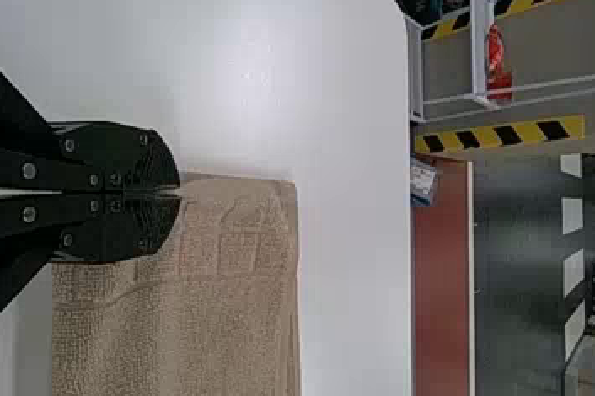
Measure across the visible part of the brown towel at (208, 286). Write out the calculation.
Physical size ≈ 16.1 cm
Edges: (54, 286), (295, 286)
Size in the image = 295 − 54 = 241 px
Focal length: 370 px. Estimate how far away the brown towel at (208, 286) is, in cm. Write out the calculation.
Depth = focal length × physical size ÷ size in the image = 370 × 16.1 ÷ 241 = 24.7 cm
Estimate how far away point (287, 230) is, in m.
0.281
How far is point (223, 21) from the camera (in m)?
0.262
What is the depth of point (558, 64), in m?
1.611
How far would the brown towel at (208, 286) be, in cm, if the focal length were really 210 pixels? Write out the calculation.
Depth = focal length × physical size ÷ size in the image = 210 × 16.1 ÷ 241 = 14.0 cm
